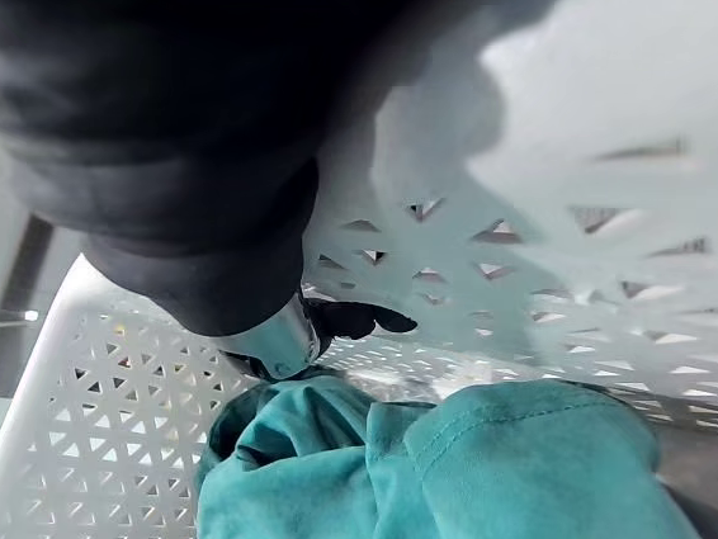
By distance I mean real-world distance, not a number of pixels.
The distance of point (505,526) from point (439,240) is about 3 in.
Checking point (505,526) against point (345,398), the one with less depth is point (505,526).
Along the camera's viewing axis, point (439,240) is 3 in out.
Point (260,472) appears at a camera distance of 6 in.
The distance from the camera to point (547,495) is 4 in.
Between point (194,401) and point (80,12), the one that comes first in depth is point (80,12).
